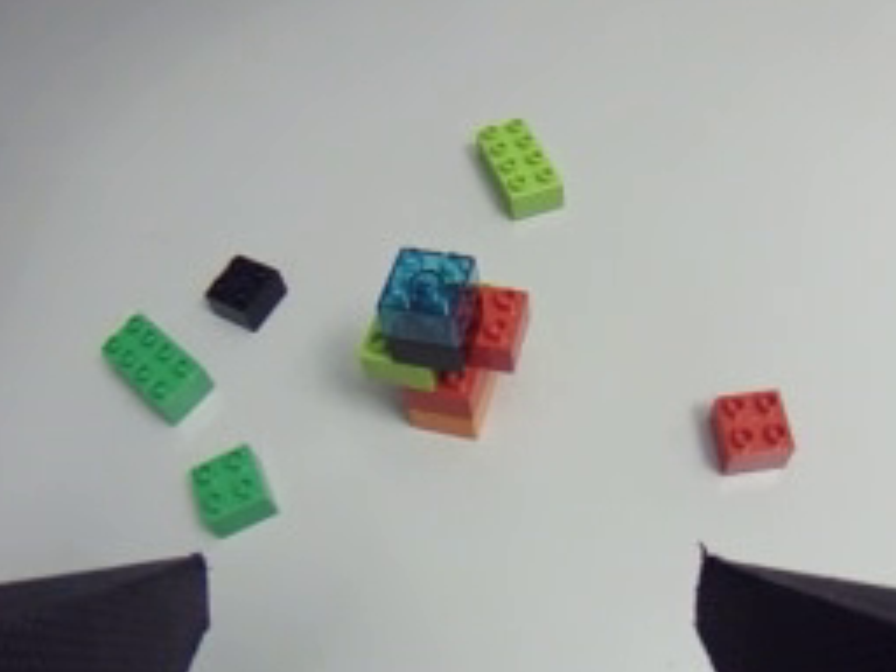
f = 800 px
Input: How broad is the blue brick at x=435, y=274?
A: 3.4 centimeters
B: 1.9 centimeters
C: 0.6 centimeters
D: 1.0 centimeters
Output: A: 3.4 centimeters
